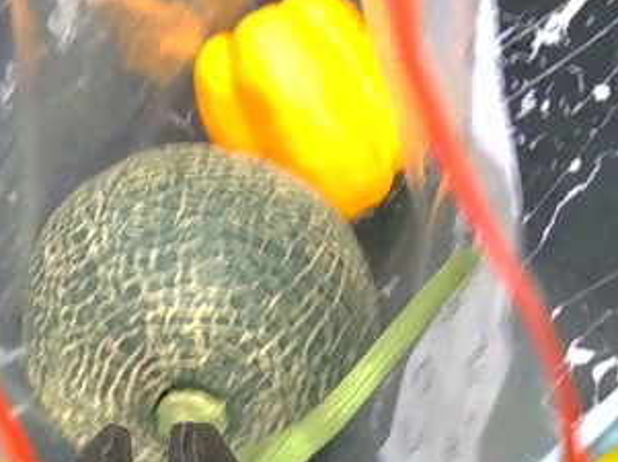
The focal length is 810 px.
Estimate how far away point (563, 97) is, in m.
0.35
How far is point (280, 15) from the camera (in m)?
0.29
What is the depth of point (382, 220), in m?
0.34
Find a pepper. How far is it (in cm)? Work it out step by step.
Location: (290, 87)
Opposite edges: (256, 11), (350, 219)
Apparent size = √((350 − 256)² + (219 − 11)²) = 228 px
Actual size ≈ 8.2 cm
Depth = focal length × actual size ÷ apparent size = 810 × 8.2 ÷ 228 = 29.1 cm
